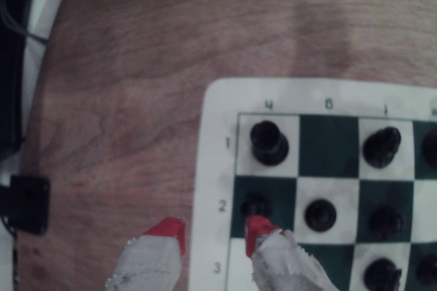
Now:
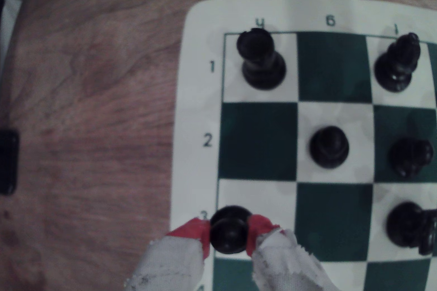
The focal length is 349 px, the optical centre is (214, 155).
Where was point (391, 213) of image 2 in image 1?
[368, 268]
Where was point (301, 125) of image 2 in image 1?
[299, 197]
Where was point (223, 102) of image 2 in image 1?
[236, 175]
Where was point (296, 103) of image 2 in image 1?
[296, 178]
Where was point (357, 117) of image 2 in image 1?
[345, 189]
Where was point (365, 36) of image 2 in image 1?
[358, 118]
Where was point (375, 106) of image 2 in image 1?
[360, 180]
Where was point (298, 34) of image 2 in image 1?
[300, 116]
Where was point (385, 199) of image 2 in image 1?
[364, 256]
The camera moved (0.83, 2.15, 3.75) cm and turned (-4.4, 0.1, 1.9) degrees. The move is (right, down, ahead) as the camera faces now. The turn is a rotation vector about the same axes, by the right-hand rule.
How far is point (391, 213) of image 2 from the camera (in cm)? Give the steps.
Same point in image 1: (368, 268)
Lens distortion: too large to triangulate
Depth by eye ≈ 14.2 cm
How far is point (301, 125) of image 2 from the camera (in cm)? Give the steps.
Same point in image 1: (299, 197)
Lens distortion: small
Corrected for the turn = (299, 197) rotated by (4.4, -0.1, -1.9) degrees = (299, 167)
Parallax in y = 167 - 125 = 42 px
Pixels from centre = 167 - 155 = 12 px
Depth = (focal length × move down - pixels from centre × move ahead) / parallax = (349 × 2.15 - 12 × 3.75) / 42 = (750.35 - 45) / 42 = 705.35 / 42 = 16.8 cm
